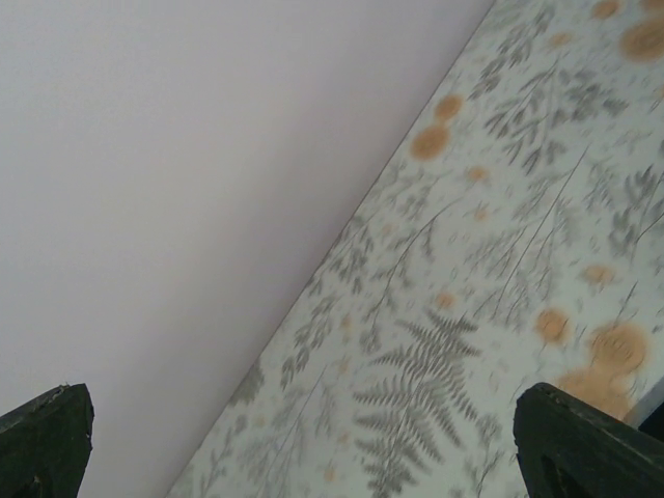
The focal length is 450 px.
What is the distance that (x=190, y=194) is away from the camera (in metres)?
0.364

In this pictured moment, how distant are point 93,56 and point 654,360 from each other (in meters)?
0.396

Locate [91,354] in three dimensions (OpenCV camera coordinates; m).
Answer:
(-0.207, 0.091, 0.368)

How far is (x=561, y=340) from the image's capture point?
12.25 inches

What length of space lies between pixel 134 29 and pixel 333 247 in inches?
10.52

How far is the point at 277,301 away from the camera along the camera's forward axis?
1.551 feet

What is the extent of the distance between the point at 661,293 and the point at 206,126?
1.084 feet

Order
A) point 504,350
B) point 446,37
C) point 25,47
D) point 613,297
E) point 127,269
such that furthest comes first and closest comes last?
point 446,37, point 127,269, point 504,350, point 613,297, point 25,47

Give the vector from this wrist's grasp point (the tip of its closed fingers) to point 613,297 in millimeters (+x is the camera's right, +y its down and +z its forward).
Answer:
(187, -3, 209)

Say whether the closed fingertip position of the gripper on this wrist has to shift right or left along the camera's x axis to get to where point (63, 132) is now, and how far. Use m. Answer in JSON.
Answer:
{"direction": "left", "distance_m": 0.176}

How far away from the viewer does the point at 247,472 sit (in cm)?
42.2

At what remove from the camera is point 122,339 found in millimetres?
380

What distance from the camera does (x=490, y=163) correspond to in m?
0.398

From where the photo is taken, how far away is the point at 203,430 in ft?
1.588

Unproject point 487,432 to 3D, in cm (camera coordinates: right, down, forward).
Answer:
(10.5, 12.5, 31.5)

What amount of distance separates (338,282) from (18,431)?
0.383m

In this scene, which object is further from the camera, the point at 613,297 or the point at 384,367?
the point at 384,367

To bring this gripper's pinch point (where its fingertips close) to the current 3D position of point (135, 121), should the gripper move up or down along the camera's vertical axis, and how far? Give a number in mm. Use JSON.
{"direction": "up", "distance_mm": 127}

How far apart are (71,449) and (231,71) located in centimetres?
31.7

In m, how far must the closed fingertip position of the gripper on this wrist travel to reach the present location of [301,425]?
0.336

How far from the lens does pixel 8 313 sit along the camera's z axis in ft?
1.029

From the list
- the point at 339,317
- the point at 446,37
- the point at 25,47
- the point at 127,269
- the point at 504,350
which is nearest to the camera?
the point at 25,47

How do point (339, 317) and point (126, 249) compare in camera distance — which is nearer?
point (126, 249)

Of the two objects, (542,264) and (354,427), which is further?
(354,427)

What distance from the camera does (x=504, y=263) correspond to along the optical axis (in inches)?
14.00

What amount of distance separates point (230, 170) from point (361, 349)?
0.193 m

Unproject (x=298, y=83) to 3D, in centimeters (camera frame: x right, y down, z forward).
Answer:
(-3.0, -14.2, 38.3)
